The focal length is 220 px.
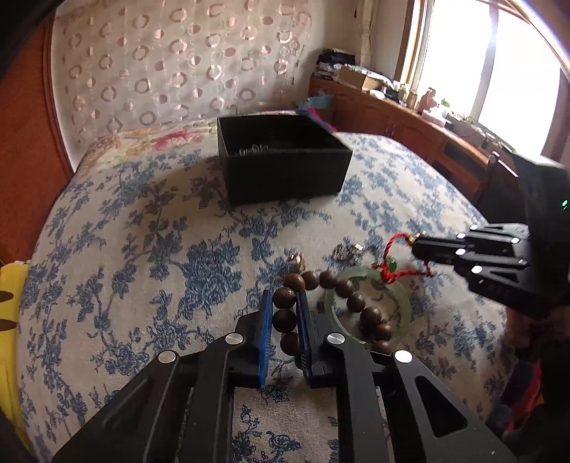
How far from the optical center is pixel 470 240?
0.498 feet

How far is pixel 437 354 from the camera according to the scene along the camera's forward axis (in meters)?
0.128

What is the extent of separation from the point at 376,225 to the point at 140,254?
233mm

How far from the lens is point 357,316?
0.490 feet

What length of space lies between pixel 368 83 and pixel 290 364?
1900 mm

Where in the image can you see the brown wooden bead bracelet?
(368, 315)

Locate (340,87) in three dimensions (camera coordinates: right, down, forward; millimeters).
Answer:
(486, -1347, 1503)

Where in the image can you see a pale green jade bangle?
(402,295)

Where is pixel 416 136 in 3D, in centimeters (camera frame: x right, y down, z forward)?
(84.5, -68.0, 109.2)

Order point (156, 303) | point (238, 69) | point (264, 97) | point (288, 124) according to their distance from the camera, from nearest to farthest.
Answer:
point (156, 303) → point (288, 124) → point (238, 69) → point (264, 97)

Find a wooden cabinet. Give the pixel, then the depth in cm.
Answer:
(409, 120), 109.2 cm

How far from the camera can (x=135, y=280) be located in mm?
146

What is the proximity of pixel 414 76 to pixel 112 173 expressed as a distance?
2265 millimetres

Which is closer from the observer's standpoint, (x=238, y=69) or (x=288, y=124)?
(x=288, y=124)

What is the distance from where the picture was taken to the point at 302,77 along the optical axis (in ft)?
5.685

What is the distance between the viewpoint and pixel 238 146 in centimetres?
27.5

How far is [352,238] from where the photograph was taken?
20.2 centimetres

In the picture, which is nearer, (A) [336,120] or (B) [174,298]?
(B) [174,298]

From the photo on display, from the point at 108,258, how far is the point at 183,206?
95 mm

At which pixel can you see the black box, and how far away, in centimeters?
(281, 167), 19.5 centimeters

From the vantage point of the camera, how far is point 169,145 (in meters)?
0.910
